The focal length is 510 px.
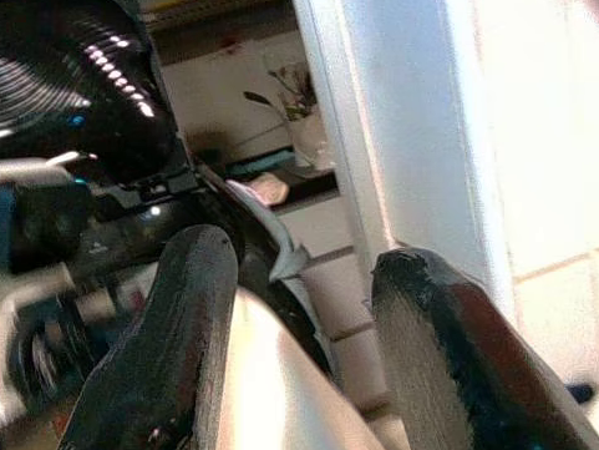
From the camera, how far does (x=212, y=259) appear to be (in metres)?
0.09

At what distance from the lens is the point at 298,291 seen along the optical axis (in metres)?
0.53

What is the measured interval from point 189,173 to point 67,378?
63.8 cm

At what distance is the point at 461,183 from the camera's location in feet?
1.02

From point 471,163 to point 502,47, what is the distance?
64 millimetres

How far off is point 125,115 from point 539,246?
648mm

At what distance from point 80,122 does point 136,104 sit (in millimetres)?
90

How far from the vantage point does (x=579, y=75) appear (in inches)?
11.59

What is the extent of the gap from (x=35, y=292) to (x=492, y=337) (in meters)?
0.21

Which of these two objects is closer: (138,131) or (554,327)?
(554,327)

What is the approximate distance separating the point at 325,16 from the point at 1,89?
56.6cm

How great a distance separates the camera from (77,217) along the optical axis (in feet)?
0.75

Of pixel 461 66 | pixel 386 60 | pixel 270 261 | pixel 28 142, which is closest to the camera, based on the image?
pixel 461 66

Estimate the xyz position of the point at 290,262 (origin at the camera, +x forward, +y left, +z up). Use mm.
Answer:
(540, 10, -40)

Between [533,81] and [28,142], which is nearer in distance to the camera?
[533,81]

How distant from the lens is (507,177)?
11.68 inches

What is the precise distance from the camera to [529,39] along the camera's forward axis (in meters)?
0.28

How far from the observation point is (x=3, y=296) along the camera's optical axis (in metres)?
0.21

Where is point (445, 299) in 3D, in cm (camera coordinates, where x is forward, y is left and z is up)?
(7.6, -2.1, -1.1)

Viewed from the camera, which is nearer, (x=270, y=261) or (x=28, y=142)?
(x=270, y=261)

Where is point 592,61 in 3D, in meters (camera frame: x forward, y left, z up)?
(0.294, -0.165, 0.092)

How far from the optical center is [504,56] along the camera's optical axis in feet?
0.92

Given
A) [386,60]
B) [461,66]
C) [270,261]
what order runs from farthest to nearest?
[270,261] → [386,60] → [461,66]
